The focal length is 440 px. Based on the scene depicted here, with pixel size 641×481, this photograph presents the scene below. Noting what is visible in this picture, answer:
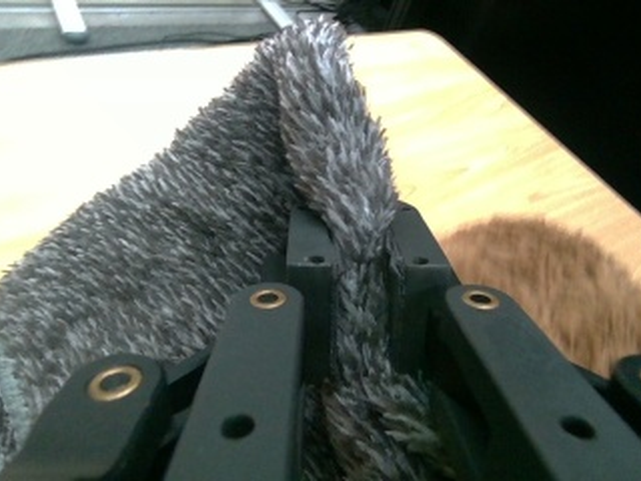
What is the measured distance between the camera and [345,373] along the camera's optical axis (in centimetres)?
8.4

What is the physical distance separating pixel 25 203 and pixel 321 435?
26.0 cm

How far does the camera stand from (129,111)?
0.33m

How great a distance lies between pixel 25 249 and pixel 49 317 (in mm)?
175

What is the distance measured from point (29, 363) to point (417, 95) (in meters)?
0.44

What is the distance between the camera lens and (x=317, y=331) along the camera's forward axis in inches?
3.27

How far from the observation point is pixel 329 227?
9.5cm

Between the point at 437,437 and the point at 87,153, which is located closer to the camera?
the point at 437,437

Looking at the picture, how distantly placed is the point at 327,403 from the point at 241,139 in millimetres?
72

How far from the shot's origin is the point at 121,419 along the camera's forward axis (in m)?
0.05

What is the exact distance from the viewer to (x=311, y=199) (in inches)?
3.91

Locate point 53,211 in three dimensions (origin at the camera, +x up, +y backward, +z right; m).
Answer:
(0.018, -0.264, -0.164)

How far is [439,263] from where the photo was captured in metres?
0.08

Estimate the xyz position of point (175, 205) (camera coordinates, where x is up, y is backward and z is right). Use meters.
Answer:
(0.009, -0.116, -0.039)

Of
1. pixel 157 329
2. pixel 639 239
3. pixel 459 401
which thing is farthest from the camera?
pixel 639 239

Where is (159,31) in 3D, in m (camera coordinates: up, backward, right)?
(0.724, -1.488, -0.557)

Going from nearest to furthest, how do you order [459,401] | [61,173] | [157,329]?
1. [459,401]
2. [157,329]
3. [61,173]

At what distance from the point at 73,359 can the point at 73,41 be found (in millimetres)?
1572

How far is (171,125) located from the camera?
13.21 inches

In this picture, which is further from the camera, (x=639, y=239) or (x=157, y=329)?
(x=639, y=239)

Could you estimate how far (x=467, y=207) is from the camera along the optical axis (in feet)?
1.21

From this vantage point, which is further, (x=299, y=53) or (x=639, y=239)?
(x=639, y=239)

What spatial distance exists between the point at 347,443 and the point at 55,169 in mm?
283
